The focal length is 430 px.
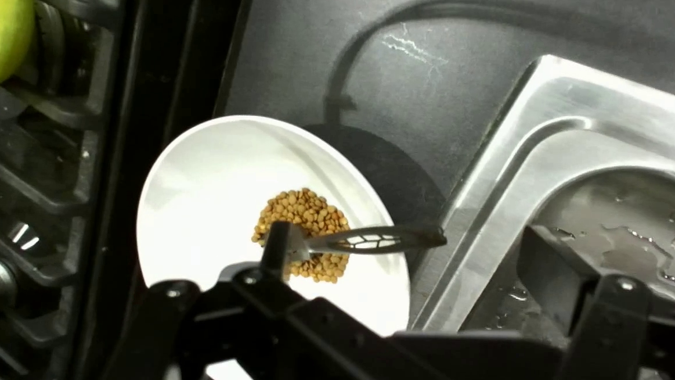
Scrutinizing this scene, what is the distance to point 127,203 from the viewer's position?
11.07 inches

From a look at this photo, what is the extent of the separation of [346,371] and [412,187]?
0.203m

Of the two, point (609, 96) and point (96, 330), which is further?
point (96, 330)

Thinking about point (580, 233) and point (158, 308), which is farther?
point (580, 233)

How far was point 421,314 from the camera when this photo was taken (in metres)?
0.285

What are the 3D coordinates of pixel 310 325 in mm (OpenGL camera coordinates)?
(-6, -28, -88)

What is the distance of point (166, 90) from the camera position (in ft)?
0.885

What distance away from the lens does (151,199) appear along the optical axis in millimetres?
256

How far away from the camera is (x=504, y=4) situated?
23.2 centimetres

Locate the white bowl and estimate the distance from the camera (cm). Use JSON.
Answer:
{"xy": [208, 200], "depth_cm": 28.1}

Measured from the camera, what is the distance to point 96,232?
0.276 metres

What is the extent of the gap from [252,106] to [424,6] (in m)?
0.133

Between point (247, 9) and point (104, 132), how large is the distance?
0.409ft

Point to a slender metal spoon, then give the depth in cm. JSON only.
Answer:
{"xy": [414, 238], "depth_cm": 21.4}

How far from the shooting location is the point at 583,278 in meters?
0.126

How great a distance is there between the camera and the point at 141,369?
80 millimetres

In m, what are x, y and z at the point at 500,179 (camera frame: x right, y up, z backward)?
(0.093, 0.006, -0.245)

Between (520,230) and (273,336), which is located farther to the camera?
(520,230)

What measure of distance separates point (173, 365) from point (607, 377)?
0.079 m
